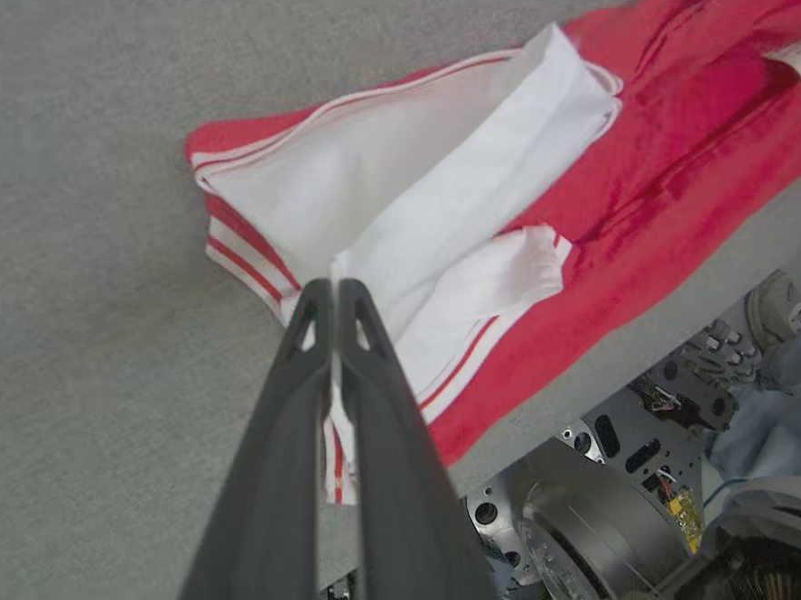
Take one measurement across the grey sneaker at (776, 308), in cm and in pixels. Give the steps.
Physical size ≈ 11.0 cm
Edge pixels: (749, 325), (800, 294)
Apparent size = √((800 − 749)² + (325 − 294)²) = 60 px
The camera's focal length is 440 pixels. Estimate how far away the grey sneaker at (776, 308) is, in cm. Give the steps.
Distance from the camera = focal length × physical size / apparent size = 440 × 11.0 / 60 = 80.7 cm
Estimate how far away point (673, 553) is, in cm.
38.7
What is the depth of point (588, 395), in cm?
29.1
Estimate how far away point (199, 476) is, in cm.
21.2
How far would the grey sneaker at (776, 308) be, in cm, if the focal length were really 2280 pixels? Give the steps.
Distance from the camera = focal length × physical size / apparent size = 2280 × 11.0 / 60 = 418.0 cm
